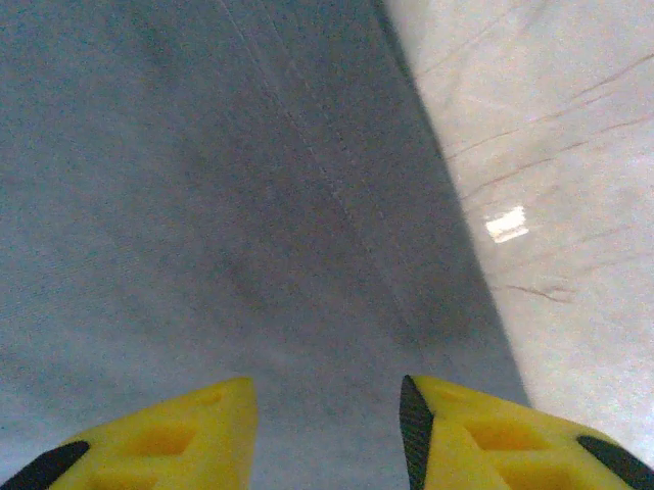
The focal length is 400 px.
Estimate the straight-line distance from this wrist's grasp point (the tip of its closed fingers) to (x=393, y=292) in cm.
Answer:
2.9

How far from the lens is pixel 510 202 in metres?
0.088

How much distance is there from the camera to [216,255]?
0.096 metres

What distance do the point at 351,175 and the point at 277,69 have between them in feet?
0.083

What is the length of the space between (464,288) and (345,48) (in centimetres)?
6.1

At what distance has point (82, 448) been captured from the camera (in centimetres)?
6.2

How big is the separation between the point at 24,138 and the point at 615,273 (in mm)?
137

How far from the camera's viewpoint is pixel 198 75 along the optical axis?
7.7 centimetres

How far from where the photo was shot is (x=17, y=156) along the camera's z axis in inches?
3.40

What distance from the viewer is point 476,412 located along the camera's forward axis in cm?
7.1

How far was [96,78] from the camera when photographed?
0.078m

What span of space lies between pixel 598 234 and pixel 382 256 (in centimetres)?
4.9

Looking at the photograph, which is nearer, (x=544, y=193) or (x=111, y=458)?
(x=111, y=458)

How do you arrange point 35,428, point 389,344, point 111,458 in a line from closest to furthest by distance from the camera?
point 111,458 → point 389,344 → point 35,428

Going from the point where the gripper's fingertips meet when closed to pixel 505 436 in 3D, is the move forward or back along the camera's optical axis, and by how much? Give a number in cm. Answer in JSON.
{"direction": "back", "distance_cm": 2.2}

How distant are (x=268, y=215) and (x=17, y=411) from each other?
0.353 ft

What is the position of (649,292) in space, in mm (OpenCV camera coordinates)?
(80, 11, 97)

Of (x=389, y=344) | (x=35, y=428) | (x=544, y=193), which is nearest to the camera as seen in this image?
(x=544, y=193)

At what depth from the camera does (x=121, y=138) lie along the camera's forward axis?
0.275 feet

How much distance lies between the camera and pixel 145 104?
80mm

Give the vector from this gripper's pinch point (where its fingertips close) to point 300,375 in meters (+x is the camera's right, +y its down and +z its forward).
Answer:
(-0.008, 0.001, 0.021)

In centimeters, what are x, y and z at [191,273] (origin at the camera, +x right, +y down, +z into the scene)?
(-3.2, 0.7, 9.9)

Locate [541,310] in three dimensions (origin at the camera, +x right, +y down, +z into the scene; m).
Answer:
(0.055, 0.016, 0.101)

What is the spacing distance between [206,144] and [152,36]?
0.071ft

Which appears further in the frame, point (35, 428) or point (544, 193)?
point (35, 428)

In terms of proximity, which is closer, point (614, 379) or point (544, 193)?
point (544, 193)

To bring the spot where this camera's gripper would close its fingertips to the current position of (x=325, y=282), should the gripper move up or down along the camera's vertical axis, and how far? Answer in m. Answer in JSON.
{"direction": "up", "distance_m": 0.026}
